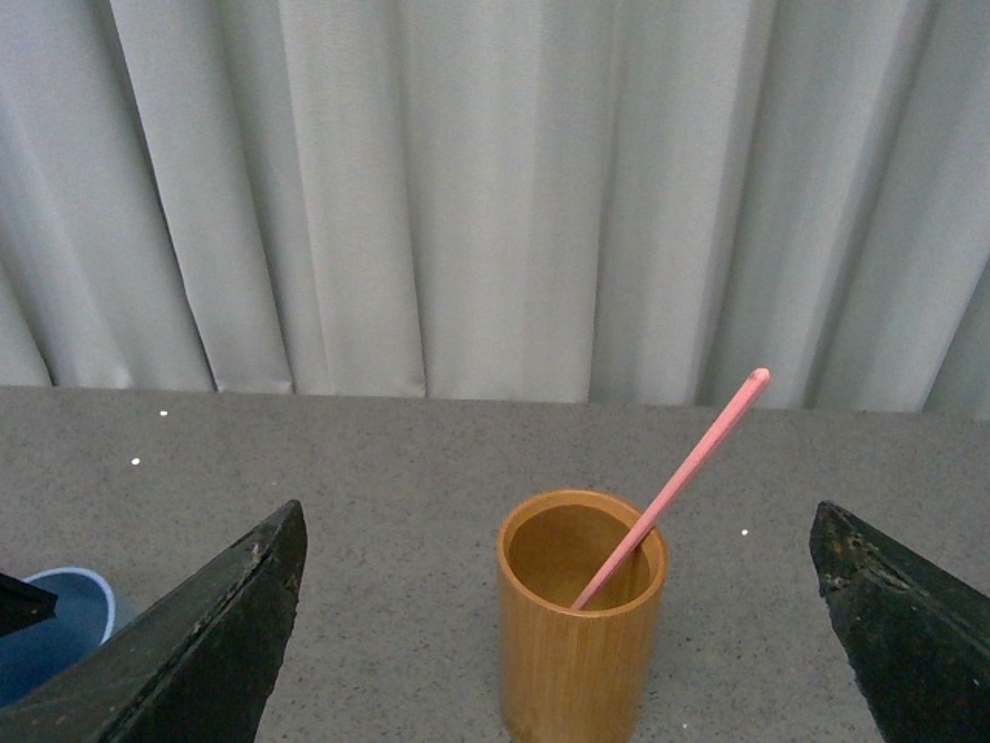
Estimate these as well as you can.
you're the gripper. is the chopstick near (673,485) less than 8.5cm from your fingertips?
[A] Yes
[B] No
B
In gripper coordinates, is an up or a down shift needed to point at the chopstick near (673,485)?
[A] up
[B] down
B
